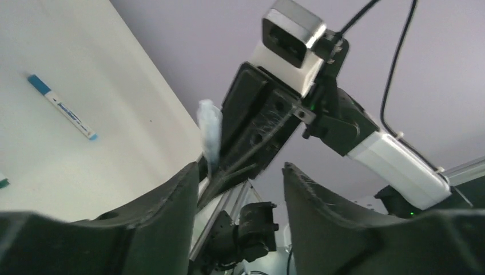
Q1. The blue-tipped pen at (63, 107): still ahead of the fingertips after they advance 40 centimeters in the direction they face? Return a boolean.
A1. False

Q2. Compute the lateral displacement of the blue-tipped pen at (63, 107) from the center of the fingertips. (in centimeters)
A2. Left: 27.3 centimeters.

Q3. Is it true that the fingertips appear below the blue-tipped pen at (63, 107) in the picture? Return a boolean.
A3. True.

